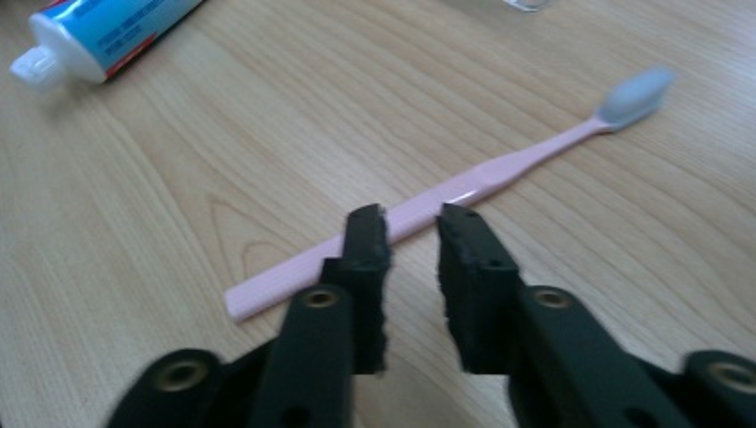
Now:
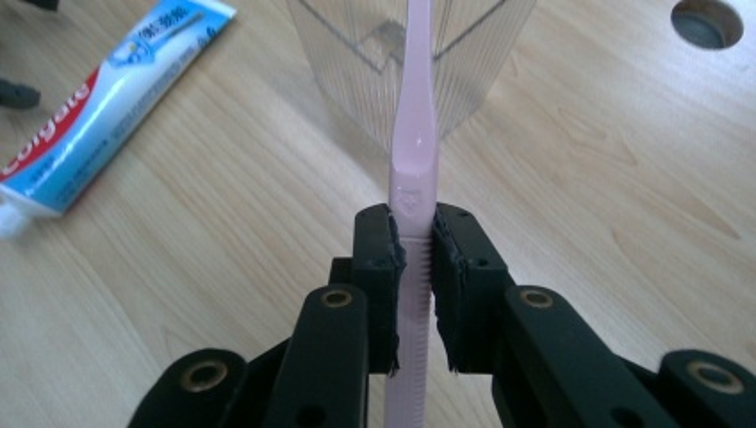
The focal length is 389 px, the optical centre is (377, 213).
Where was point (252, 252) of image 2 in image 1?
[334, 108]
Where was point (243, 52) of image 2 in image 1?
out of view
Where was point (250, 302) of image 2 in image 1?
[331, 162]
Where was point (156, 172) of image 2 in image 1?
[218, 40]
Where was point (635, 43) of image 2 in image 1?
out of view
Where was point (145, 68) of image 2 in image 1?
out of view
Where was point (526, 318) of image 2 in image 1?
on the gripper
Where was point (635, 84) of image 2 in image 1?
out of view
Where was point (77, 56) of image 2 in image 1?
out of view
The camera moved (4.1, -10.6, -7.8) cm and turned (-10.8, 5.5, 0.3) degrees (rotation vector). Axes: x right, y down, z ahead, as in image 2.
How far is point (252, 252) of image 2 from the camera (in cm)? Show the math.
In image 1: (334, 108)
Lens distortion: small
With the camera's turn undone = (334, 108) rotated by (10.8, -5.5, -0.3) degrees = (290, 22)
Disparity in y = 22 - 252 = -230 px
Pixels from centre = 22 - 213 = -191 px
Depth = (focal length × move down - pixels from centre × move ahead) / disparity = (389 × (-10.6) - (-191) × (-7.8)) / (-230) = (-4123.4 - 1489.8) / (-230) = -5613.2 / (-230) = 24.4 cm
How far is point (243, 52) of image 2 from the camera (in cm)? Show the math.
In image 1: out of view, so can't triangulate
Depth ≈ 28.9 cm
